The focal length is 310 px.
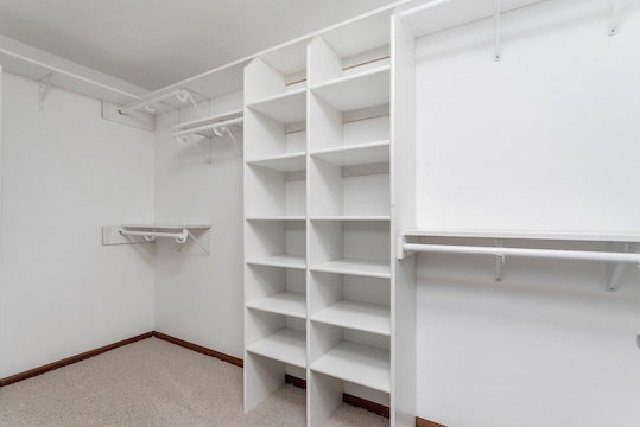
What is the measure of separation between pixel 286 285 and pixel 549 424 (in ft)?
5.18

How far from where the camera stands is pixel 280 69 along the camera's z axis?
2058 mm

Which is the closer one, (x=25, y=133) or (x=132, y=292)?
(x=25, y=133)

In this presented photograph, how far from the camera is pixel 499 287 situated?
1.51m

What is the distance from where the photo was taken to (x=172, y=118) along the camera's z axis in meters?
2.86

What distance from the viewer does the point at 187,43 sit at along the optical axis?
2093mm

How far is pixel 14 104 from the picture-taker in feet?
7.06

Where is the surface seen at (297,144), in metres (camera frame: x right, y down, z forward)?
(-0.15, -0.47, 2.14)

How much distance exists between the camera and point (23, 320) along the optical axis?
2167mm

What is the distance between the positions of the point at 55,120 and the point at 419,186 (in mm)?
2673

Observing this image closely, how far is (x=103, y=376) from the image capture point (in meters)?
2.21

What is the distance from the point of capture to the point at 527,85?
1465 millimetres

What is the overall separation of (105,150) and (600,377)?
352 cm

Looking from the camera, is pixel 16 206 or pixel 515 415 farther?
pixel 16 206

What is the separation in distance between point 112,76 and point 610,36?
3193mm

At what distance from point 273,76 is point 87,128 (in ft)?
5.48

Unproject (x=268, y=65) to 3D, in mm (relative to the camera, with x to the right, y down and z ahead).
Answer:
(-323, -935, 1994)

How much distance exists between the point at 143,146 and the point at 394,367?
9.23ft

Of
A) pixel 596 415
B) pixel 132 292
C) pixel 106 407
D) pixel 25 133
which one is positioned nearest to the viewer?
pixel 596 415

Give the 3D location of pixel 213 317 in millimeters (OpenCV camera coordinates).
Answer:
(-891, 870, 2565)

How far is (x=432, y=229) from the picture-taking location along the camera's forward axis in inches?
64.1

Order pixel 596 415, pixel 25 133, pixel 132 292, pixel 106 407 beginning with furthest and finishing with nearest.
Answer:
1. pixel 132 292
2. pixel 25 133
3. pixel 106 407
4. pixel 596 415

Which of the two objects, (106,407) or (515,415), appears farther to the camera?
(106,407)
